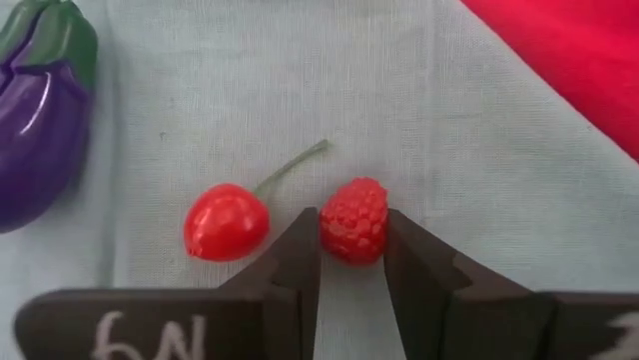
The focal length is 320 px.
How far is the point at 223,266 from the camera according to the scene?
10.9 cm

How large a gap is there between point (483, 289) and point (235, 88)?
0.098 m

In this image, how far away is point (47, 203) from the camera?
9.5cm

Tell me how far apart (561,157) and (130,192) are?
0.494ft

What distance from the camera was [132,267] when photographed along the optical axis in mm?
109

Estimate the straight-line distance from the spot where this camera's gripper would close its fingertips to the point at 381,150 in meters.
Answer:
0.031

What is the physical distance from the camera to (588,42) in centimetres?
11.6

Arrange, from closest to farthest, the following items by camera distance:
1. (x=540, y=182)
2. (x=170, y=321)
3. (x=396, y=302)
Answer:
(x=170, y=321)
(x=396, y=302)
(x=540, y=182)

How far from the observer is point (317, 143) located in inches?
4.48

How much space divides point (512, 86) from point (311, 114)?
0.072m

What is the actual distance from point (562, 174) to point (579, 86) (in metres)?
0.033

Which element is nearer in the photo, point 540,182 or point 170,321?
point 170,321

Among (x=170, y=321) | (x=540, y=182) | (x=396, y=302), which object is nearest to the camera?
(x=170, y=321)

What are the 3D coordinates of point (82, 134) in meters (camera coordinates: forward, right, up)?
(0.101, -0.074, 0.014)

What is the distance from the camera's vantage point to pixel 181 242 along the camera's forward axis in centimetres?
11.0

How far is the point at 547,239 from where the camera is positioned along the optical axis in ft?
0.362

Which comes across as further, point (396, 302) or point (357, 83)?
point (357, 83)

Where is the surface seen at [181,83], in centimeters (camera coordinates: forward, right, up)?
(11.6, -4.9, 3.4)

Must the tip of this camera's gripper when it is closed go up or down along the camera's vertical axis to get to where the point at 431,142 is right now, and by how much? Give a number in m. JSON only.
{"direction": "up", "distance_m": 0.031}

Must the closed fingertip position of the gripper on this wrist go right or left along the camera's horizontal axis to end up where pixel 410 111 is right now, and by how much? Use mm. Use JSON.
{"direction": "right", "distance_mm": 22}

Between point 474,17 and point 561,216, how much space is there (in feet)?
0.250

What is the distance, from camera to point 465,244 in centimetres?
11.0

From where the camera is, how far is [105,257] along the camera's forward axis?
109 millimetres

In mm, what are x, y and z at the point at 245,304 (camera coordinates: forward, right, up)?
(36, -8, -14)

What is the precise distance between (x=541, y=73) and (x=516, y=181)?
0.131ft

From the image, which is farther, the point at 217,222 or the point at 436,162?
the point at 436,162

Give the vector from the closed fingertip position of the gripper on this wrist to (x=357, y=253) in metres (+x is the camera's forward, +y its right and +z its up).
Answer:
(-0.013, 0.001, -0.004)
